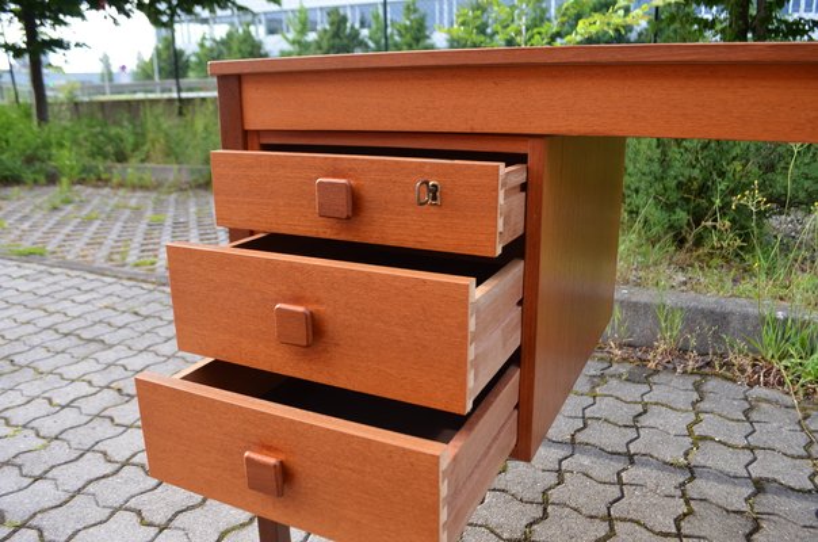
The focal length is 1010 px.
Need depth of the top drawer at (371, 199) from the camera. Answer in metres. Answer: 1.474
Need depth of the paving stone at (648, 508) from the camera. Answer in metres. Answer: 2.025
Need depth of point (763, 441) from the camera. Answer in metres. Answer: 2.296
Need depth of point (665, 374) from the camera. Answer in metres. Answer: 2.695
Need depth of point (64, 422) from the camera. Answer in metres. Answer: 2.435
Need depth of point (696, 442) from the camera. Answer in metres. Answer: 2.288
